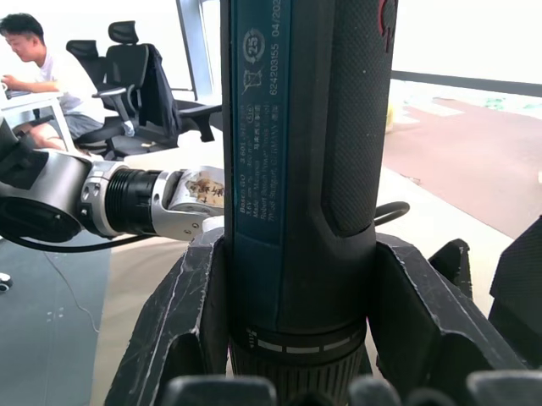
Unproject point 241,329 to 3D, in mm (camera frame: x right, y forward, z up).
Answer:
(-7, 82, -32)

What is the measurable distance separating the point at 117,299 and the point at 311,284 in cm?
28.2

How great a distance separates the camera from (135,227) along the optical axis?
0.277 meters

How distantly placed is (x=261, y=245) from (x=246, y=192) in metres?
0.012

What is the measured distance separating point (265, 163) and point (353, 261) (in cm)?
2.9

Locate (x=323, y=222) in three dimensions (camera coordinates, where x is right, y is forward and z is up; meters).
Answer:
(0.010, 0.068, -0.005)

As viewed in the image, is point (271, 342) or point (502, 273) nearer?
point (271, 342)

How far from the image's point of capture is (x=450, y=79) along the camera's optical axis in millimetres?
940

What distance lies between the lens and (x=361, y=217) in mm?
71

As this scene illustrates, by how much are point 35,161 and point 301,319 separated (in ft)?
0.936

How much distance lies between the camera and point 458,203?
40.2cm

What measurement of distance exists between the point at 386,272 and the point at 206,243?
43 millimetres

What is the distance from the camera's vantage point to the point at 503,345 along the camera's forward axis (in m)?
0.055

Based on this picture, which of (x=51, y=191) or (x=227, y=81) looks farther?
(x=51, y=191)

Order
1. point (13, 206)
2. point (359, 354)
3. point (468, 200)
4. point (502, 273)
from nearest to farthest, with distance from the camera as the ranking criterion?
1. point (359, 354)
2. point (502, 273)
3. point (13, 206)
4. point (468, 200)

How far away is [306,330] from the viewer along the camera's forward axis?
0.248 feet

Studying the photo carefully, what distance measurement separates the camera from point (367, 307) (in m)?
0.083

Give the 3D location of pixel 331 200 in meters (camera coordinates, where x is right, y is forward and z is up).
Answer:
(0.012, 0.067, 0.000)

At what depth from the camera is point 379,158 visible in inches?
2.84

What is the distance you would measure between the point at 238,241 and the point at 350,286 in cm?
2.7

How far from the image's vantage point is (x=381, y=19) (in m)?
0.062

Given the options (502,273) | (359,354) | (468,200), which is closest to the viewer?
(359,354)
